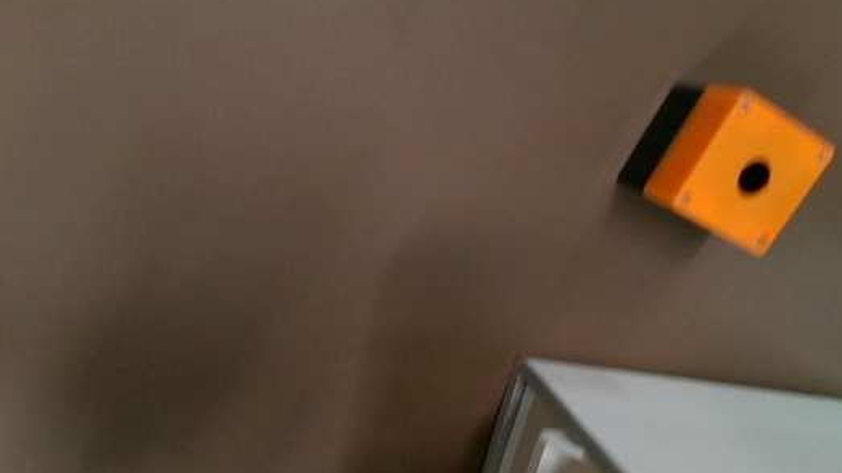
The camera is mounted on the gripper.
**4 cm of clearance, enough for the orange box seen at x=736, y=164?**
Nope.

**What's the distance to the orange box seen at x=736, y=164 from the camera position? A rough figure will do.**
Looks like 36 cm.

